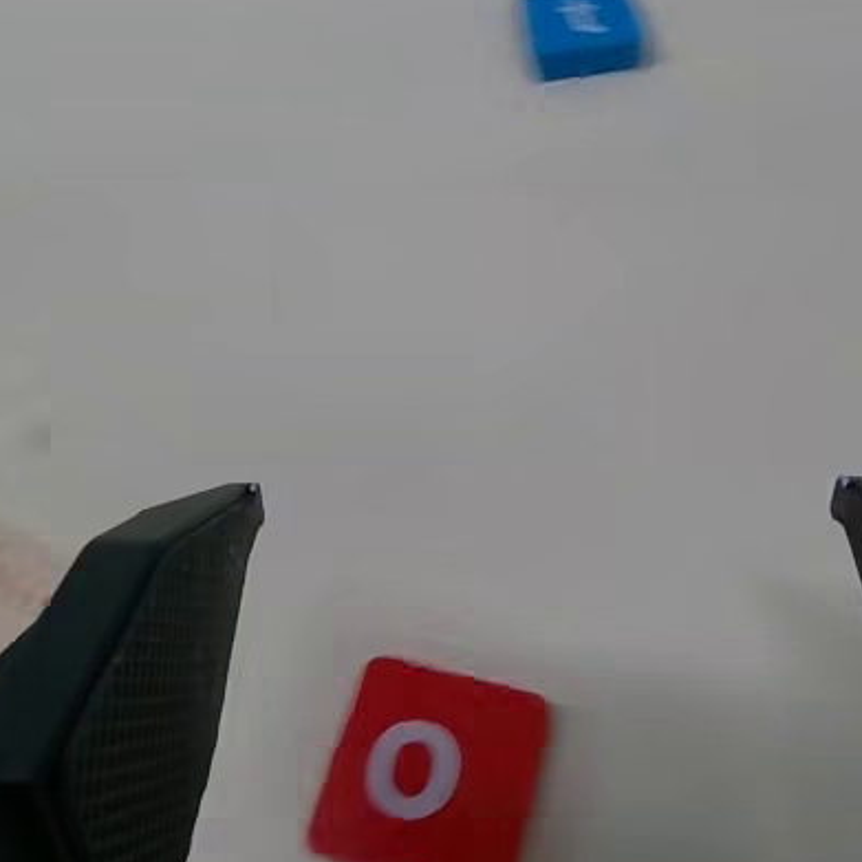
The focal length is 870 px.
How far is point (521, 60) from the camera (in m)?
0.24
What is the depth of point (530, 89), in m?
0.23
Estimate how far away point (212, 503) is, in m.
0.09
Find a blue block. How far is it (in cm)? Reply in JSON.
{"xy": [580, 31], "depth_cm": 23.0}
